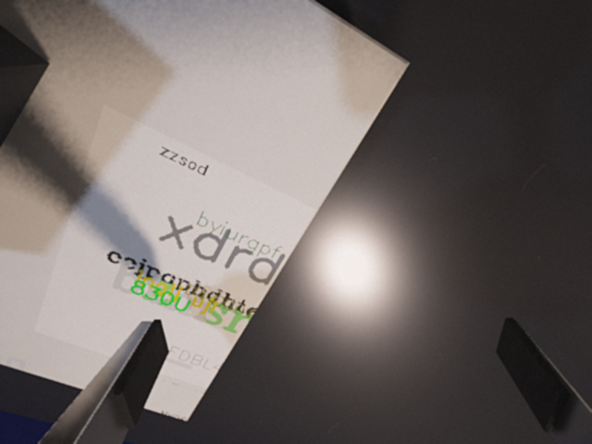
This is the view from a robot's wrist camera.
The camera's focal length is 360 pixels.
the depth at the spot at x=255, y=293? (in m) ~0.12 meters.
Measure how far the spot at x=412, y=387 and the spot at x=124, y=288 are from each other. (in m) ~0.21 meters.
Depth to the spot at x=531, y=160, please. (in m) ~0.18 meters.
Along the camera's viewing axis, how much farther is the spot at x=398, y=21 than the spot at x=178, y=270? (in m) ~0.03 meters.
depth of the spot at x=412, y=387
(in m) ~0.25 meters.
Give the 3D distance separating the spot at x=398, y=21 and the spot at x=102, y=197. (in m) ~0.14 meters.
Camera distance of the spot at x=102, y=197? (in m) ~0.11 meters.
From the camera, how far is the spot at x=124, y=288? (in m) ~0.12 meters.
